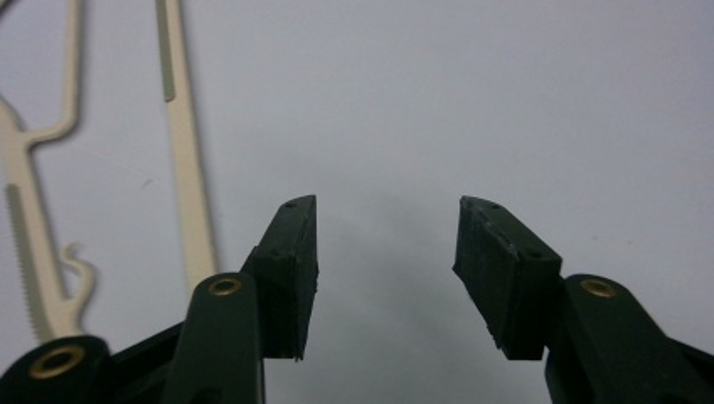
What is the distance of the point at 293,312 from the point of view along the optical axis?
0.072 meters

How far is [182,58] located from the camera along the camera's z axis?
0.210 metres

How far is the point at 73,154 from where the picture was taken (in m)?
0.181

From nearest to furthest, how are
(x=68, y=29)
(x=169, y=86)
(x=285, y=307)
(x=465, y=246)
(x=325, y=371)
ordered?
(x=285, y=307), (x=465, y=246), (x=325, y=371), (x=169, y=86), (x=68, y=29)

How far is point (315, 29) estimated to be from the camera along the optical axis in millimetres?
221

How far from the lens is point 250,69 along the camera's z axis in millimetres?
206

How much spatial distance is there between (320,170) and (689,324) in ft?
0.545

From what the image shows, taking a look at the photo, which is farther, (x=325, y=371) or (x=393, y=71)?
(x=393, y=71)

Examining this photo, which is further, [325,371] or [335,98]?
[335,98]

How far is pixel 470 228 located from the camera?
0.092m

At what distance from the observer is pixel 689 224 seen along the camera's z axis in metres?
0.165

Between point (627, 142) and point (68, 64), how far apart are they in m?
0.307

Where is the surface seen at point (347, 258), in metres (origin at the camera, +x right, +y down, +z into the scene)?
(-0.004, 0.024, 0.157)

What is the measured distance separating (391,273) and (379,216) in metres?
0.027

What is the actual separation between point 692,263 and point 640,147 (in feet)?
0.198

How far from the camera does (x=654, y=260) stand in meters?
0.157

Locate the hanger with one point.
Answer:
(191, 169)

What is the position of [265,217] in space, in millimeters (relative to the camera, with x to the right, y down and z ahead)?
(-41, 7, 165)
